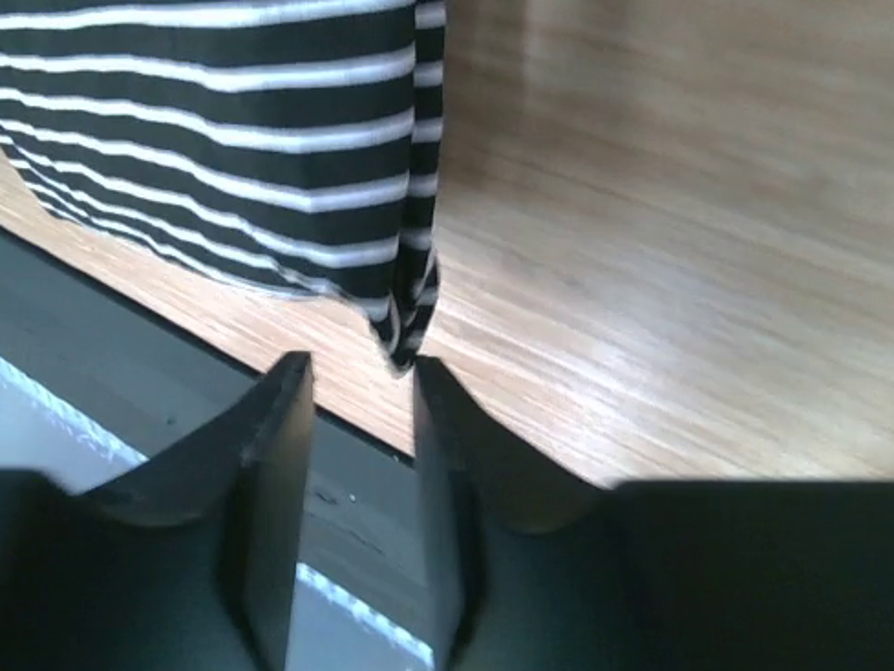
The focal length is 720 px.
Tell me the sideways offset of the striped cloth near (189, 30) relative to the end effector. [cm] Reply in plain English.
The left/right displacement of the striped cloth relative to the tool tip is 3.0 centimetres to the left.
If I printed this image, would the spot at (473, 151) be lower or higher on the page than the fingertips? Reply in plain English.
In the image, the spot at (473, 151) appears higher than the fingertips.
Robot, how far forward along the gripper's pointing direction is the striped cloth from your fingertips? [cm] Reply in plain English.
Only counting the approach direction, the striped cloth is forward of the fingertip plane by 3.4 centimetres.
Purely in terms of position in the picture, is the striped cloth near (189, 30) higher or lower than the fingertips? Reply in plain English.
In the picture, the striped cloth near (189, 30) appears higher than the fingertips.
